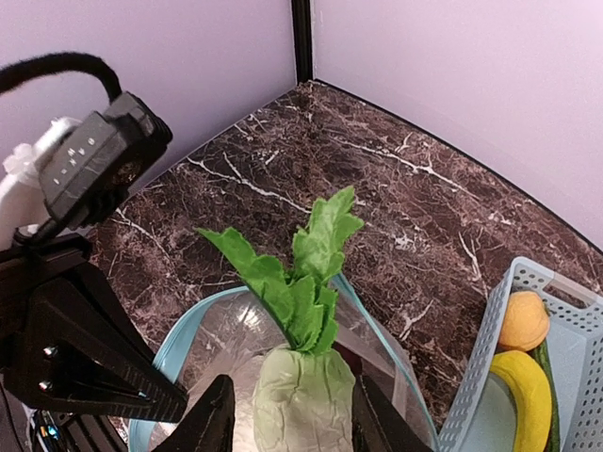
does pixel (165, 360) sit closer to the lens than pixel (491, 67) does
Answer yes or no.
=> Yes.
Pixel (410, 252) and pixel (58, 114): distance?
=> 56.0 cm.
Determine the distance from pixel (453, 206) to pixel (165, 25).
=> 55.7 cm.
